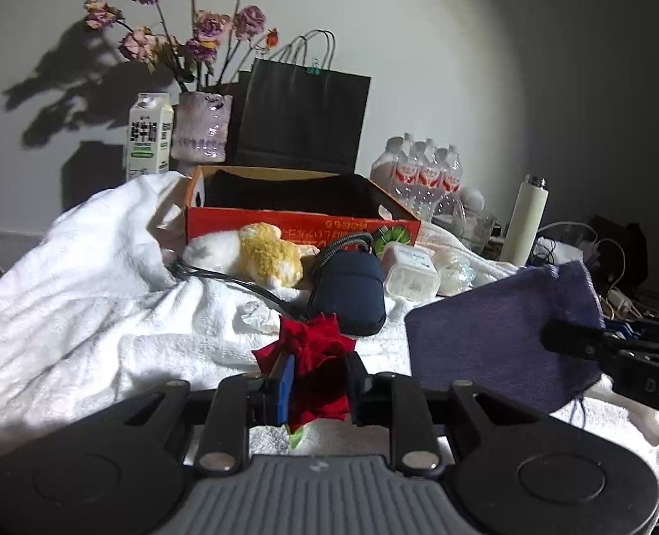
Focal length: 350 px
Camera-wise, point x=87, y=223 or point x=90, y=296, which is closer? Reply in plain English. -> Out of point x=87, y=223 and point x=90, y=296, closest to the camera is point x=90, y=296.
How far away does point x=291, y=147 sit from the point where this was shot, in mm? Reply in plain English. -> Point x=291, y=147 is at a depth of 663 millimeters.
Compute the depth of point x=436, y=142 in camera coordinates. (in mm) Reply in plain English. -> Seen from the camera, point x=436, y=142 lies at a depth of 796 millimeters.
Could you estimate how far point x=435, y=8 is from the camera, in mm? Reply in plain English. -> Judging by eye, point x=435, y=8 is 654 millimeters from the camera.
Is point x=25, y=202 nearer than 400 millimeters to the camera or not? -> no
